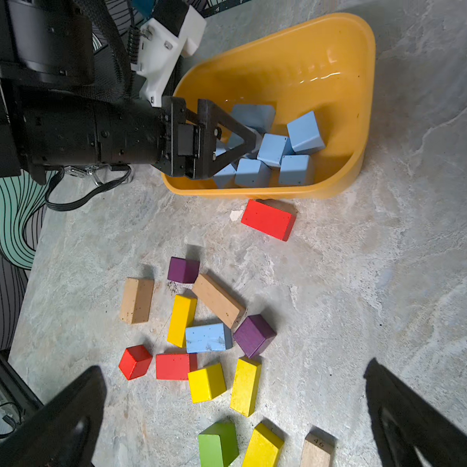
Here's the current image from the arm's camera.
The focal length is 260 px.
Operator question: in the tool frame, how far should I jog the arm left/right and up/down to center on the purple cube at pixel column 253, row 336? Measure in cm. Right 2.5 cm and down 12.7 cm.
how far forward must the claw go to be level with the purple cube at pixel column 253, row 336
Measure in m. Approximately 0.138 m.
